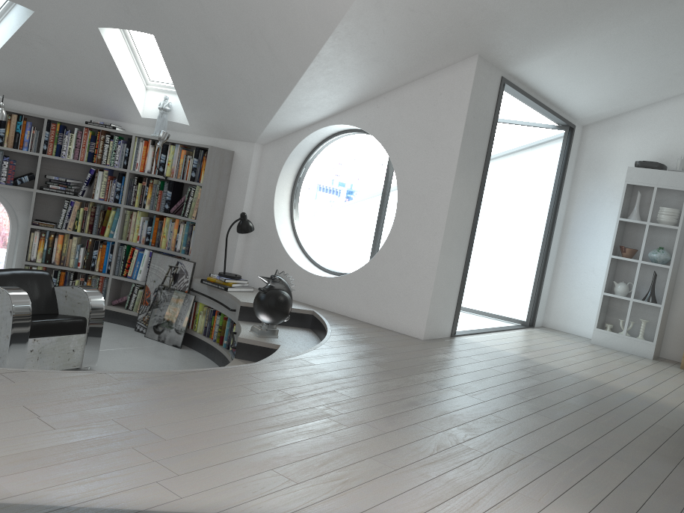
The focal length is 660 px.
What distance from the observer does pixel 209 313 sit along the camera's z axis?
6.54 m

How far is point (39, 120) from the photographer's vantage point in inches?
278

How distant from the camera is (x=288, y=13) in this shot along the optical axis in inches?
191

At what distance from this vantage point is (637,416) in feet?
14.5

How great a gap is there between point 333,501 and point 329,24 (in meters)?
3.49

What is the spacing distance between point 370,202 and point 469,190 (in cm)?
2042

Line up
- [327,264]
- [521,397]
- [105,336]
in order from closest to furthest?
[521,397] → [105,336] → [327,264]

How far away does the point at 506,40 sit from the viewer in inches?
211

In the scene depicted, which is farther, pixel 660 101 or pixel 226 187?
pixel 660 101

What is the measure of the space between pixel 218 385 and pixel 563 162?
225 inches

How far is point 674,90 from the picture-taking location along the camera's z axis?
284 inches

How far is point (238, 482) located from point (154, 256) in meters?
4.97

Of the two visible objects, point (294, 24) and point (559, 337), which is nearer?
point (294, 24)

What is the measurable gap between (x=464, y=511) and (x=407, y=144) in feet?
12.9

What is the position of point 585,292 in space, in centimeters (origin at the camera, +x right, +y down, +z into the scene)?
(287, 43, 789)

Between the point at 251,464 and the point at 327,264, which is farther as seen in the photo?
the point at 327,264

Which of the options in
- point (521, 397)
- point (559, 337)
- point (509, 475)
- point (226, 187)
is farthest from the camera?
point (559, 337)

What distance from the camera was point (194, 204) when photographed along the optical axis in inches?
268

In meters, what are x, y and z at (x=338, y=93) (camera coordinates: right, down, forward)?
(-0.03, -1.45, 5.87)

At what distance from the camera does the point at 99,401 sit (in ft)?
9.26

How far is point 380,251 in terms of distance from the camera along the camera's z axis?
6.01 meters

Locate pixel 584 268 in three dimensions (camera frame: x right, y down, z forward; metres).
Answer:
(2.86, 0.14, 7.91)

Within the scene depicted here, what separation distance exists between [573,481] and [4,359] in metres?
3.89
